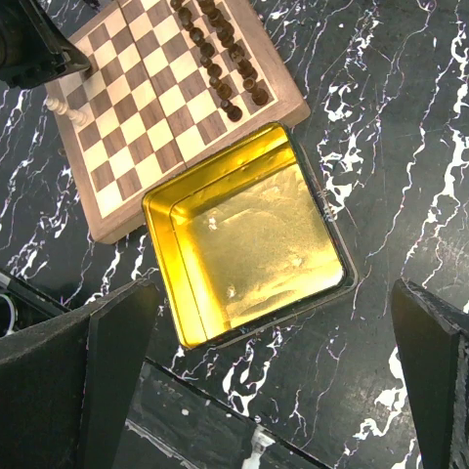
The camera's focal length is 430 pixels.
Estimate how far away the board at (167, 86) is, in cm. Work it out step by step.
True span ≈ 28.8 cm
Edges: (65, 153), (262, 25)
Span in pixels = sqrt((262 - 65)^2 + (153 - 25)^2) = 235 px
Depth = focal length * true span / span in pixels = 430 * 28.8 / 235 = 52.7 cm
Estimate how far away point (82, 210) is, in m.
0.534
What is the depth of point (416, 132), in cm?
40.5
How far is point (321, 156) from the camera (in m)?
0.433
